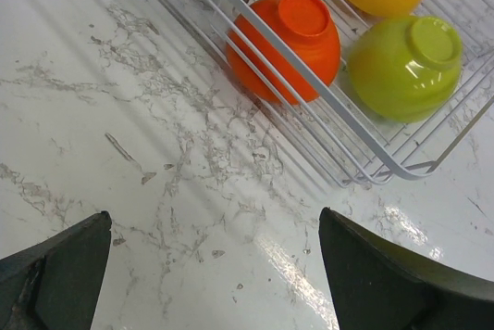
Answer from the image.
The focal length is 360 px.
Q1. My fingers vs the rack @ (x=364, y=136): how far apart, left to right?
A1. For the rack @ (x=364, y=136): 13.8 centimetres to the right.

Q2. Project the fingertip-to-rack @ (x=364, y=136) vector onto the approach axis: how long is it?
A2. Estimated 16.1 centimetres.

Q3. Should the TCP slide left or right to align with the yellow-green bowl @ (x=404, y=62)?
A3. From what I can see, right.

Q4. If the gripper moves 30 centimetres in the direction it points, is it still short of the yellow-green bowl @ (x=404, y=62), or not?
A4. Nope

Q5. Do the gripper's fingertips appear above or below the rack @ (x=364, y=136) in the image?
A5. The gripper's fingertips appear below the rack @ (x=364, y=136) in the image.

